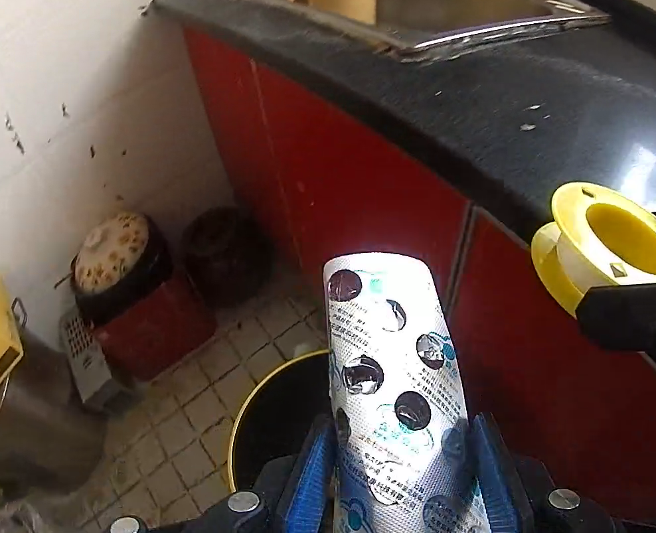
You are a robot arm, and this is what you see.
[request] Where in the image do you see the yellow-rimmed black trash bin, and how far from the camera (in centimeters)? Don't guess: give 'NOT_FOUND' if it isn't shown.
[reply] <264, 416>, 45.3 centimetres
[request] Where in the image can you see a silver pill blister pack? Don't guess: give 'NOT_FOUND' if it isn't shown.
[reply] <404, 416>
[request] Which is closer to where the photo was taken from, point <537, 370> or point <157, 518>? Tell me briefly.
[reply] I'd say point <537, 370>.
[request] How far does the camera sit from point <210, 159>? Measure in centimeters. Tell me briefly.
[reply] 103.4 centimetres.
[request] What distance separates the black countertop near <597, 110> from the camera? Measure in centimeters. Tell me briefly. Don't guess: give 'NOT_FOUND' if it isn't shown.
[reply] Somewhere near 25.0 centimetres.
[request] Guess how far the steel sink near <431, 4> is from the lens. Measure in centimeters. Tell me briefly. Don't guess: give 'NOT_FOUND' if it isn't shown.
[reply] Estimated at 60.2 centimetres.
